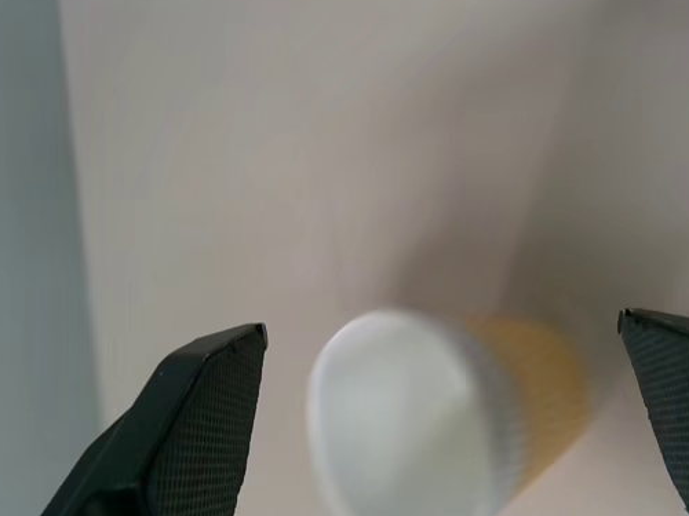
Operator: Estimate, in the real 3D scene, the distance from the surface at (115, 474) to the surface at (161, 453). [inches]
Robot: 0.2in
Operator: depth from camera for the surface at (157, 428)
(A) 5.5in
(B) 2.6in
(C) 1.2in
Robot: (B)
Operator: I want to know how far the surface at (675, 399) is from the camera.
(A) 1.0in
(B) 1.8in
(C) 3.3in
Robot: (C)
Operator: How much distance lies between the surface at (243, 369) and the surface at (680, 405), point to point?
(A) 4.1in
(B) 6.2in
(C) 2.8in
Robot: (C)
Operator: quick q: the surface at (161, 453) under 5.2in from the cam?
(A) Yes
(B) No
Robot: (A)
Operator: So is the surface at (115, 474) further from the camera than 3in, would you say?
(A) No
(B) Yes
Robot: (A)
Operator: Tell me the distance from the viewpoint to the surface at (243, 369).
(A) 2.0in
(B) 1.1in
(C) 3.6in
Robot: (C)
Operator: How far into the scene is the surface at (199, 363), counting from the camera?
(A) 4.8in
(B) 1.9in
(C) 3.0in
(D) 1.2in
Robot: (C)
